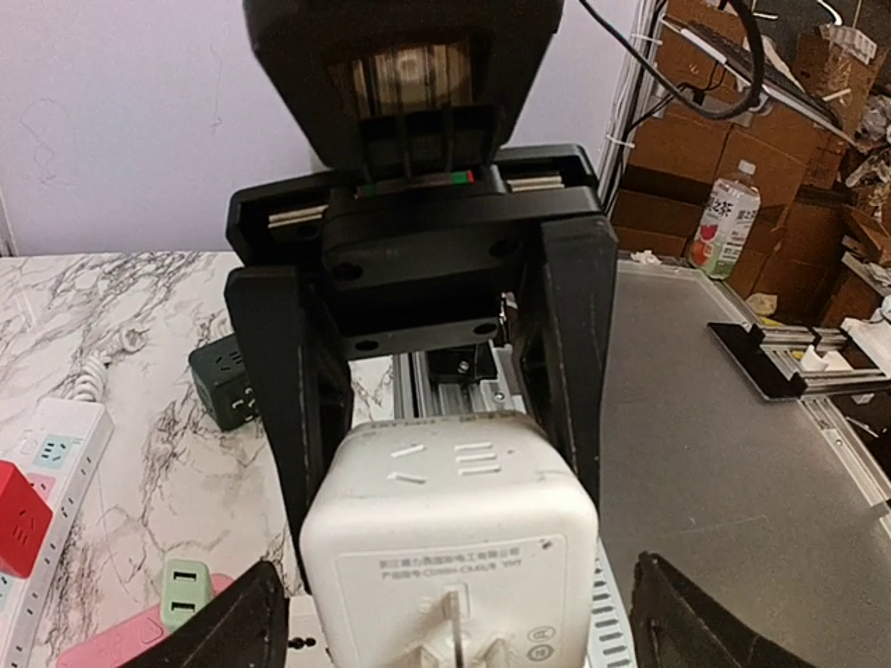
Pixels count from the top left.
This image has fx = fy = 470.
- To tow the long white power strip at 57,452 toward the nearer side edge of the picture, do you pull it right?
- no
- If someone behind the camera can't find the long white power strip at 57,452, should I say check to the right or left of the white charger at 450,532?
- left
- Is `depth(the white charger at 450,532) - depth(the long white power strip at 57,452)` negative or positive?
- negative
- If you set aside whichever of the white charger at 450,532 and the long white power strip at 57,452 is farther from the camera, is the long white power strip at 57,452 what remains?
- no
